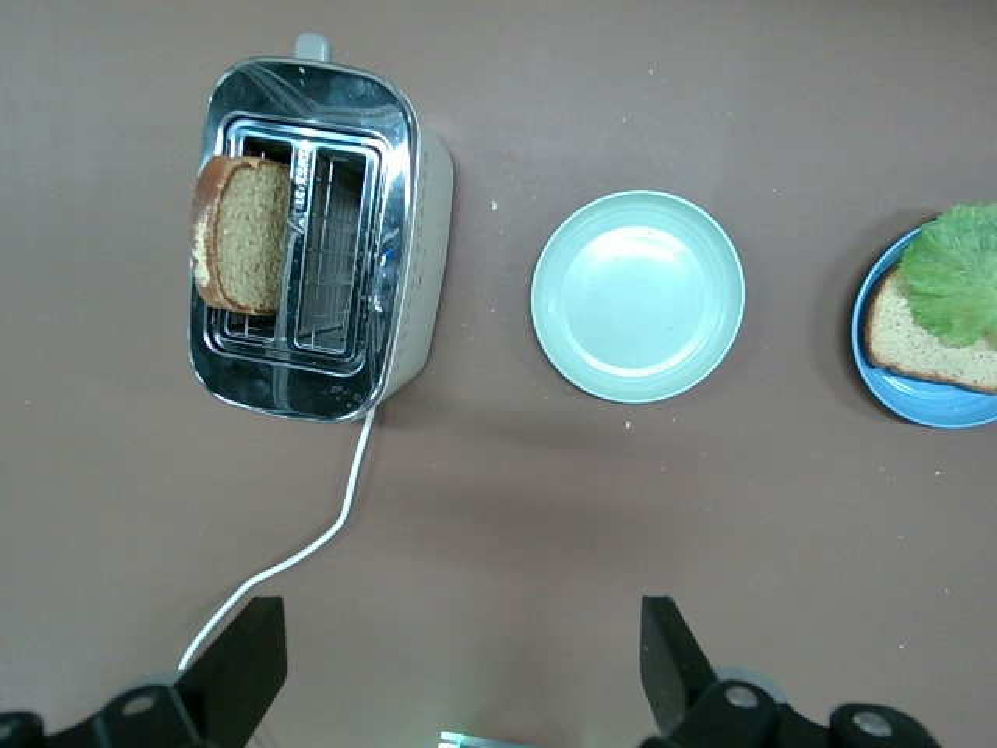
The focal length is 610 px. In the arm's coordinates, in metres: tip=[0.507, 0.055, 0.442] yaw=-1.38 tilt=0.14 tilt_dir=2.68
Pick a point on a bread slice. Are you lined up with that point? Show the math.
Bread slice: at (240, 194)
Spot straight below the gripper: (530, 355)
Error right in the picture: about -0.179 m
Error up in the picture: about 0.138 m
Picture right, in the arm's axes = (cos(yaw), sin(yaw)) = (cos(-1.38), sin(-1.38)) = (0.190, -0.982)
Picture up, in the arm's axes = (-sin(yaw), cos(yaw)) = (0.982, 0.190)
Move = error right * picture right + error up * picture up = -0.179 * (0.190, -0.982) + 0.138 * (0.982, 0.190) = (0.102, 0.202) m
Target = tip + move = (0.507, 0.055) + (0.102, 0.202) = (0.609, 0.257) m
Distance to move = sqrt(0.102^2 + 0.202^2) = 0.226 m
Lined up (within 0.02 m)? 0.226 >= 0.02, so no
